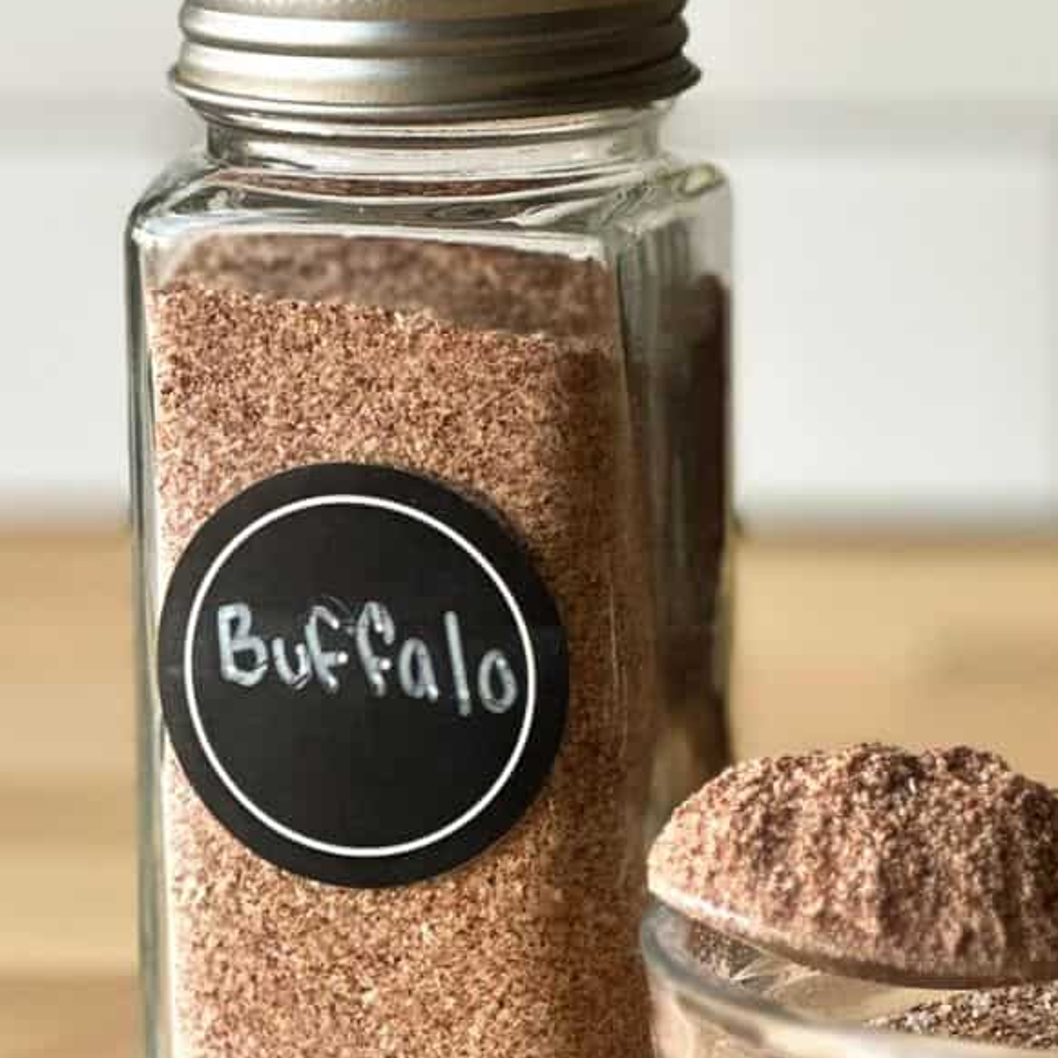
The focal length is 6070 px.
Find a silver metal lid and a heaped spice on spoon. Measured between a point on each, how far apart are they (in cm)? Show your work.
Silver metal lid: at (431, 10), depth ≈ 47.8 cm
Heaped spice on spoon: at (914, 867), depth ≈ 46.8 cm
Difference in the image plane ≈ 7.7 cm
Depth difference = 47.8 - 46.8 = 1.0 cm
Straight-line distance = √(difference in the image plane² + depth difference²) = √(7.7² + 1.0²) = 7.8 cm
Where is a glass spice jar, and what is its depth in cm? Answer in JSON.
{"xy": [424, 568], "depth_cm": 48.5}
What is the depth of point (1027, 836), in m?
0.471
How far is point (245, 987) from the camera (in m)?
0.494
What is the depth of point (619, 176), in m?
0.502
